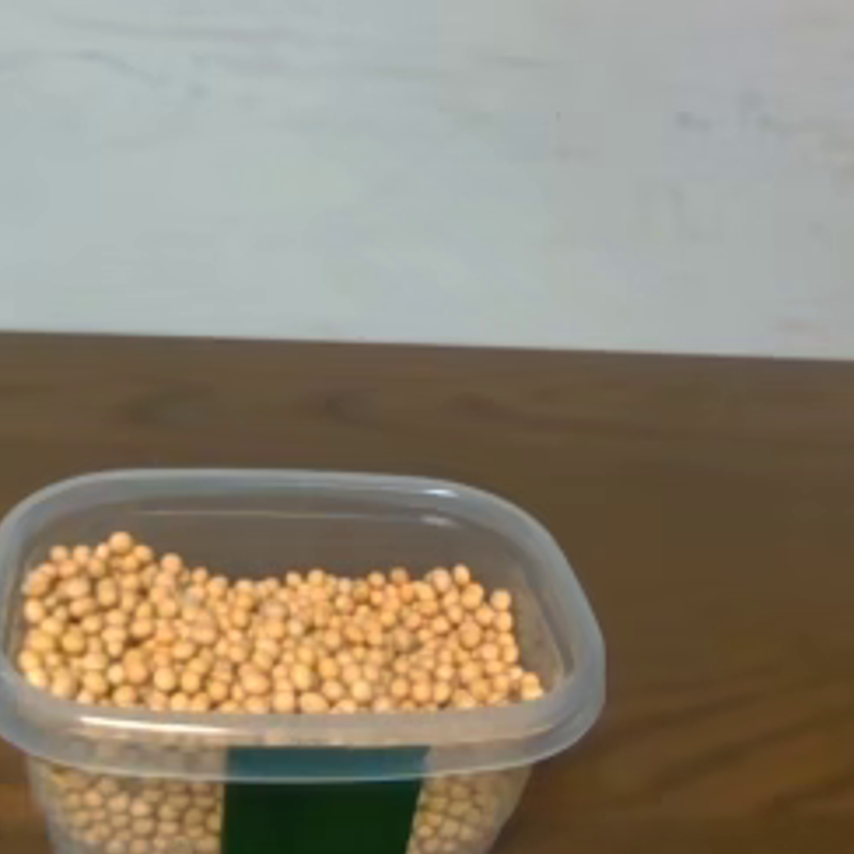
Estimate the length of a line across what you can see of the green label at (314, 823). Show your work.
Real span ≈ 4.5 cm
Edge pixels: (227, 815), (411, 833)
Span in the image = √((411 − 227)² + (833 − 815)²) = 185 px
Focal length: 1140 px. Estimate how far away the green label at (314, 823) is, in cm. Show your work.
Distance = focal length × real span / span in the image = 1140 × 4.5 / 185 = 27.7 cm
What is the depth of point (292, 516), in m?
0.344
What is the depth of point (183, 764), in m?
0.252
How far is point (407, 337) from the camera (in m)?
0.631
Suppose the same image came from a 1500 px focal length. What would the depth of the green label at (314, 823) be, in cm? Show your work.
Distance = focal length × real span / span in the image = 1500 × 4.5 / 185 = 36.5 cm
